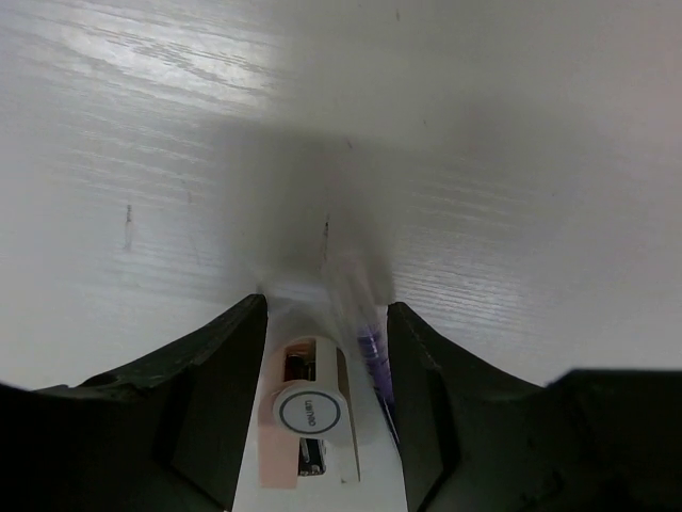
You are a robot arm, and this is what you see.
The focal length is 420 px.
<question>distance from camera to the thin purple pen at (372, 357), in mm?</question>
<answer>163 millimetres</answer>
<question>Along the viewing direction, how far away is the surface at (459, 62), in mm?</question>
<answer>119 millimetres</answer>
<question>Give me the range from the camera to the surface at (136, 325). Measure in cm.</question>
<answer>15.3 centimetres</answer>
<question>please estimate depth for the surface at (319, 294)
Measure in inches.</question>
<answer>6.0 inches</answer>
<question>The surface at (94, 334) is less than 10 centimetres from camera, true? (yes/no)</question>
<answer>no</answer>
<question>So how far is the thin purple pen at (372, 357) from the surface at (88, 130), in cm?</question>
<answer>12.2 centimetres</answer>
